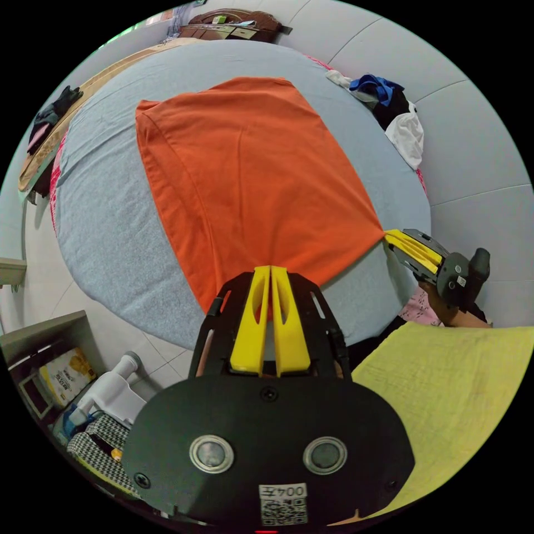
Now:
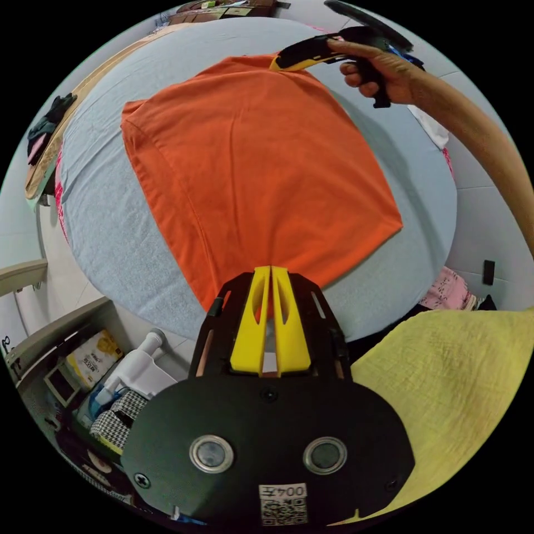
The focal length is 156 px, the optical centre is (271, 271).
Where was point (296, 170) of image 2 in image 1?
[295, 180]
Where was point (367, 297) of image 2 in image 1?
[359, 300]
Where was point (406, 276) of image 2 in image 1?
[392, 281]
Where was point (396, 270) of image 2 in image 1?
[382, 275]
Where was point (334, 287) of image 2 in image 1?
[328, 290]
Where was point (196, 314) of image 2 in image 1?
[190, 315]
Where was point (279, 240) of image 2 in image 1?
[280, 239]
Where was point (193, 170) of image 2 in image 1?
[203, 167]
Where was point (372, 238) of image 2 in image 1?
[360, 243]
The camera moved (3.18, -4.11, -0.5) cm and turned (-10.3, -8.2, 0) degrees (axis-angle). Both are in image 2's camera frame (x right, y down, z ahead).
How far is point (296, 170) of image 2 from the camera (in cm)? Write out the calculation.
Match in image 1: (295, 180)
Lens distortion: too large to triangulate
Estimated depth ~ 19.2 cm
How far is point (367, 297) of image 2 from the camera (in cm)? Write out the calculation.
Match in image 1: (359, 300)
Lens distortion: too large to triangulate
Estimated depth ~ 26.6 cm
